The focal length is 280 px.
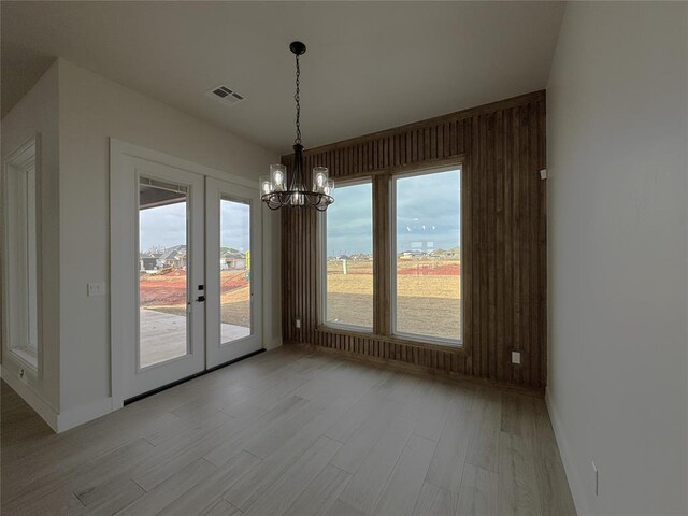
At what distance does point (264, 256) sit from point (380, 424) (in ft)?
9.32

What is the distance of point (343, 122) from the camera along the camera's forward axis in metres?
3.53

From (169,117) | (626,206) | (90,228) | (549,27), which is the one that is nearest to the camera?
(626,206)

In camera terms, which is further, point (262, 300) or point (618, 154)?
point (262, 300)

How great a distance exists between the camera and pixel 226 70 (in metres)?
2.57

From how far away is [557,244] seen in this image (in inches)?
91.4

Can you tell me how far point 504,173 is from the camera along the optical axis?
120 inches

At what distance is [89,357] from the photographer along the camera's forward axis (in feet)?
8.42

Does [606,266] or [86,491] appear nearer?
[606,266]

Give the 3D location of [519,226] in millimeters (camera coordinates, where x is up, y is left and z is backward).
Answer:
(333, -1845, -2965)

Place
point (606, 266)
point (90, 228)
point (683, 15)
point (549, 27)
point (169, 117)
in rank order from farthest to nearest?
point (169, 117), point (90, 228), point (549, 27), point (606, 266), point (683, 15)

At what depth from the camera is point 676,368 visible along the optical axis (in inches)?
30.2

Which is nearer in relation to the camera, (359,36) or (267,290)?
(359,36)

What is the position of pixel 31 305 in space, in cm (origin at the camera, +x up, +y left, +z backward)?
(-55, 360, -326)

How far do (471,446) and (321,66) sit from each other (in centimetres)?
337

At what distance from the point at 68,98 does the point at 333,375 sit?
3767 mm

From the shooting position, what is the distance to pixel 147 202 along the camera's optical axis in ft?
10.0

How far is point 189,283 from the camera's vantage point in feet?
11.2

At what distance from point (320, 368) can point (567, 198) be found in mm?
3150

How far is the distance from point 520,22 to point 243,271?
391 cm

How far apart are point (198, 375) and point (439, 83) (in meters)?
4.21

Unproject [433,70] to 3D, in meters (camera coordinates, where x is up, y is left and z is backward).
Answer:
(1.71, -0.82, -2.58)

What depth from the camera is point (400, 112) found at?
10.8 ft
